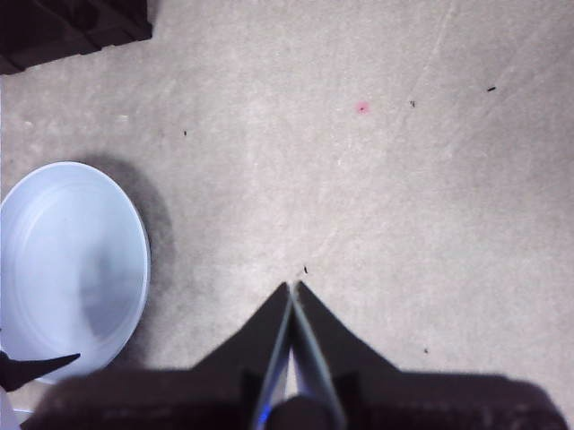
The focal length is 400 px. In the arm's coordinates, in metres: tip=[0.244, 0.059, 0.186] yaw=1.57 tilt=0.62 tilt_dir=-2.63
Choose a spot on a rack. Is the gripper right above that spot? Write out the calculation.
Rack: at (71, 27)
Where the gripper would land: (371, 285)
Error right in the picture: about -0.259 m
Error up in the picture: about 0.227 m
Picture right, in the arm's axes = (cos(yaw), sin(yaw)) = (cos(1.57), sin(1.57)) = (0.001, 1.000)
Picture up, in the arm's axes = (-sin(yaw), cos(yaw)) = (-1.000, 0.001)
Move = error right * picture right + error up * picture up = -0.259 * (0.001, 1.000) + 0.227 * (-1.000, 0.001) = (-0.227, -0.259) m
New position = tip + move = (0.244, 0.059) + (-0.227, -0.259) = (0.017, -0.200) m
Distance to move = sqrt((-0.227)^2 + (-0.259)^2) = 0.344 m
Lined up (within 0.02 m)? 0.344 >= 0.02, so no
